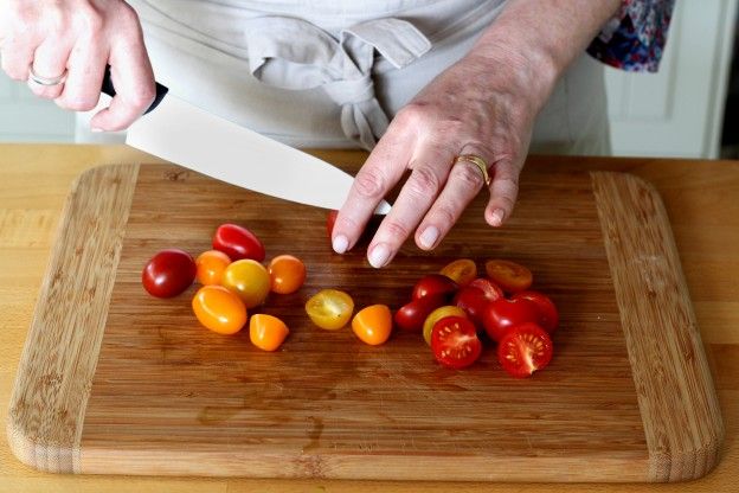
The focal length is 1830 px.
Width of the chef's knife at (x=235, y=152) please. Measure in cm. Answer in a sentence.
The real-world width of the chef's knife at (x=235, y=152) is close to 3.7cm.
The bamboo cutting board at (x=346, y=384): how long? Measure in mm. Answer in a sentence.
The longest visible dimension of the bamboo cutting board at (x=346, y=384) is 405mm.
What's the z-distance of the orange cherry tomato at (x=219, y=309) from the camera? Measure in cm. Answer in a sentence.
From the lens, the orange cherry tomato at (x=219, y=309) is about 111.3cm away.
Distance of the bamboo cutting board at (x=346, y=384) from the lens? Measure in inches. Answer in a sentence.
The bamboo cutting board at (x=346, y=384) has a depth from the camera of 42.8in.
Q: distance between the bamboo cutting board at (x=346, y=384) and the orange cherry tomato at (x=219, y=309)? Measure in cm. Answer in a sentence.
The 3D distance between the bamboo cutting board at (x=346, y=384) and the orange cherry tomato at (x=219, y=309) comes to 9.2cm.
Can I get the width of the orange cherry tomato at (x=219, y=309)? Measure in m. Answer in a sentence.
The real-world width of the orange cherry tomato at (x=219, y=309) is close to 0.026m.
